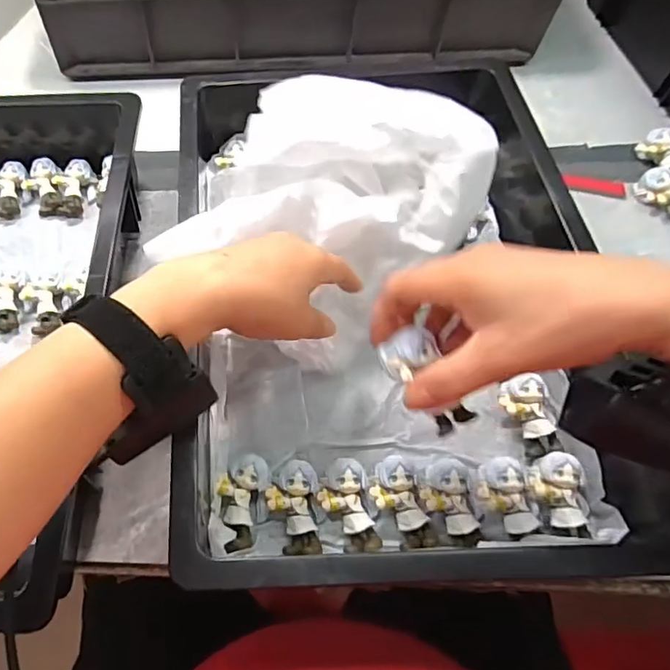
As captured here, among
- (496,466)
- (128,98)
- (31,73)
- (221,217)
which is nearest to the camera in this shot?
(221,217)

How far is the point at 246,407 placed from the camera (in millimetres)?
427

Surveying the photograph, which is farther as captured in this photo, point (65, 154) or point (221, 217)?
point (65, 154)

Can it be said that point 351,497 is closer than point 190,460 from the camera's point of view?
No

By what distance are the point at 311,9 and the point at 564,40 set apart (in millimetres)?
312

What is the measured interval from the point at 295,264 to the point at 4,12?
0.65m

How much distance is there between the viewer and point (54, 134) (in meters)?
0.52

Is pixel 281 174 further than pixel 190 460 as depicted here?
Yes

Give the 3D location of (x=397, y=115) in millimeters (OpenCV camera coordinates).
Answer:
(42, -166, 409)

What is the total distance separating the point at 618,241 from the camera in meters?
0.58

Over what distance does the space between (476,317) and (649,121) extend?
0.50 meters

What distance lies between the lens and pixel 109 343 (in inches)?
8.47

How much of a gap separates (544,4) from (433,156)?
33.4 cm

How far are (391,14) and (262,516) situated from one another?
55.0cm

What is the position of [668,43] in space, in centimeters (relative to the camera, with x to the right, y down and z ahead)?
(33.5, -30.6, 62.7)

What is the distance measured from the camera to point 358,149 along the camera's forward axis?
1.283 feet

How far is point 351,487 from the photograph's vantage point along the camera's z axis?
38.4 cm

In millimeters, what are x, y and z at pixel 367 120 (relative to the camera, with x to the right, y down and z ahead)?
(19, -160, 400)

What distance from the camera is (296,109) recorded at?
38.6 centimetres

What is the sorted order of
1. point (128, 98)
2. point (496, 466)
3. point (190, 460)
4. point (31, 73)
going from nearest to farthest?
point (190, 460)
point (496, 466)
point (128, 98)
point (31, 73)

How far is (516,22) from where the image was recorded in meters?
0.63

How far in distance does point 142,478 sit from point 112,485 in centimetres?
2.5

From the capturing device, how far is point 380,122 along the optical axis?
40.0cm
